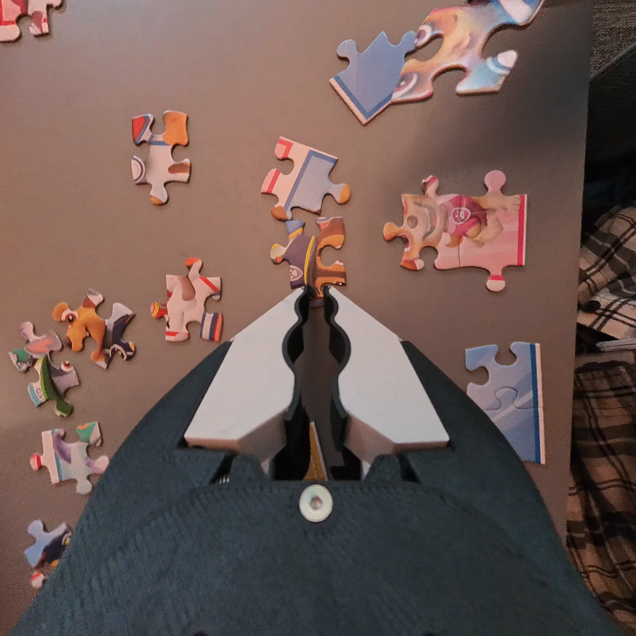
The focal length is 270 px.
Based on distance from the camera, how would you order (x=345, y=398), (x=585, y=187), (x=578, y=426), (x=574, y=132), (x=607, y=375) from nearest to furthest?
(x=345, y=398) < (x=574, y=132) < (x=607, y=375) < (x=578, y=426) < (x=585, y=187)

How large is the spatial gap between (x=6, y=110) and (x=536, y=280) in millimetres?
328

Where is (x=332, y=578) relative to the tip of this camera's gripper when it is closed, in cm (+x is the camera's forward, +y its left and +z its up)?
(-11.1, -0.2, -5.5)

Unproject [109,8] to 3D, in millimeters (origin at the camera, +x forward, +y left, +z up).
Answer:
(157, 123, 183)

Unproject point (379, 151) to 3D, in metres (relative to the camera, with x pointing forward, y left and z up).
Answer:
(0.149, -0.034, 0.093)

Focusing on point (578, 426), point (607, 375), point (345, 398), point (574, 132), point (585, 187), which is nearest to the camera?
point (345, 398)

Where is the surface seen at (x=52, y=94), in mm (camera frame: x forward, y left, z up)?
(161, 160, 135)

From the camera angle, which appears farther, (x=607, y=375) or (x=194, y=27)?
(x=607, y=375)

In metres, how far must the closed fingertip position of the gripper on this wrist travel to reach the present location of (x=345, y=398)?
0.09

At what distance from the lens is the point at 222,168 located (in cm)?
15.6

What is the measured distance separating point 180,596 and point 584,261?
0.36 metres

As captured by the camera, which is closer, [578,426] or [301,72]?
[301,72]

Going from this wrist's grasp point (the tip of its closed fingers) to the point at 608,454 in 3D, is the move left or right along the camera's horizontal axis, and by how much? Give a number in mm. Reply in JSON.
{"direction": "right", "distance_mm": 228}

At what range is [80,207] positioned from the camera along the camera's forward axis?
16.2cm

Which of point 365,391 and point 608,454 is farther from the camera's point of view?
point 608,454

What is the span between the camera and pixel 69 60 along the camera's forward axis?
0.524 feet

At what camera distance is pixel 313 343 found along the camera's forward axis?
0.509 feet

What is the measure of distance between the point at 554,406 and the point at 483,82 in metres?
0.18

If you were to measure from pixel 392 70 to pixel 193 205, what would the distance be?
0.13 meters

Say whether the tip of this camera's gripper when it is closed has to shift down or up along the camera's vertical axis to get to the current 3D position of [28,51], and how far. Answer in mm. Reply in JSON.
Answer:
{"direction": "up", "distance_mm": 146}

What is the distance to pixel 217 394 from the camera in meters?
0.07

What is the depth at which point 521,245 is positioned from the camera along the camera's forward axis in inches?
5.69

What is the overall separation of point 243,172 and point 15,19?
168 mm

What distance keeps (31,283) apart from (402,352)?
22.2 centimetres

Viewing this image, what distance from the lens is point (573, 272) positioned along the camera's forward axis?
0.471 ft

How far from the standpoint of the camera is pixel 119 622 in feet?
0.12

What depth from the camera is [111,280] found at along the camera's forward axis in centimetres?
16.2
